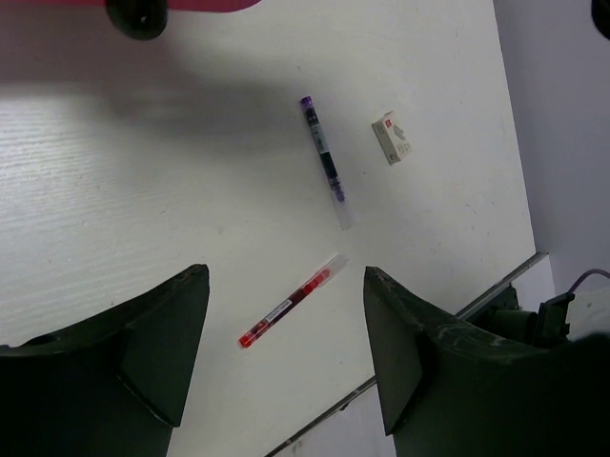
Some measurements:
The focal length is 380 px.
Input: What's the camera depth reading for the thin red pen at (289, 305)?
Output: 13.6in
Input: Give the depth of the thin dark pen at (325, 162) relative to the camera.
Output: 15.2in
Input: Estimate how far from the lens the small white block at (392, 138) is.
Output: 17.3in
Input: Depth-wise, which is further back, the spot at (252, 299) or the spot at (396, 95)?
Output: the spot at (396, 95)
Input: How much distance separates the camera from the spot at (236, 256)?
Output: 12.7in
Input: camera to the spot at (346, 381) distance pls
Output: 15.4in
